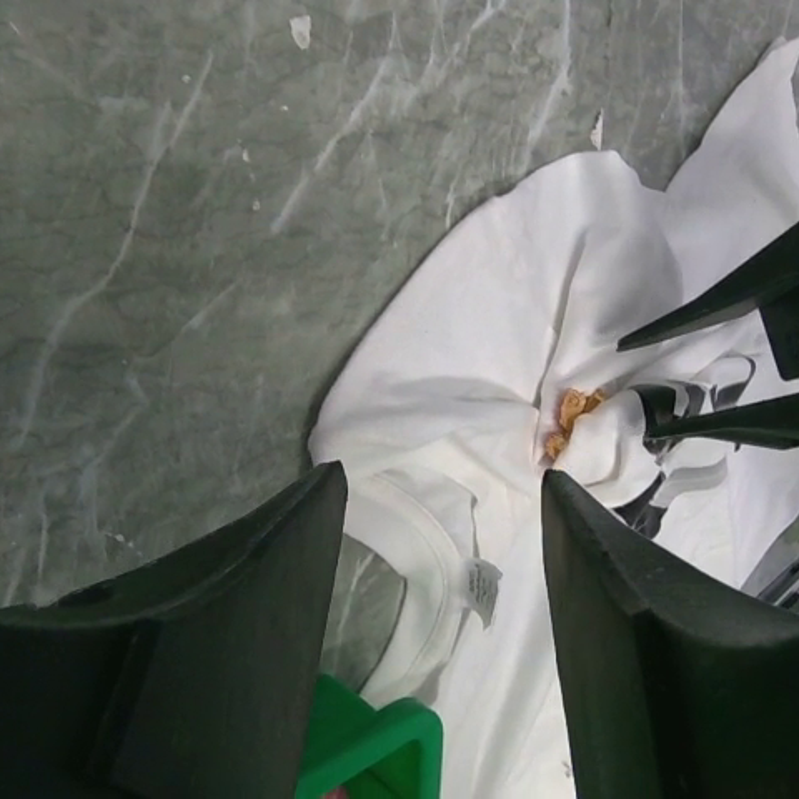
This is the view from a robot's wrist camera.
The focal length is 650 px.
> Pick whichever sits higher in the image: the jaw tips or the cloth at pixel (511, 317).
the cloth at pixel (511, 317)
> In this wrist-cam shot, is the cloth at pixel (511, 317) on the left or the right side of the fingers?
right
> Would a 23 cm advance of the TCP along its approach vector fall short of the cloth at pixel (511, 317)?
no
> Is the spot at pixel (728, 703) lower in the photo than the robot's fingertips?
yes
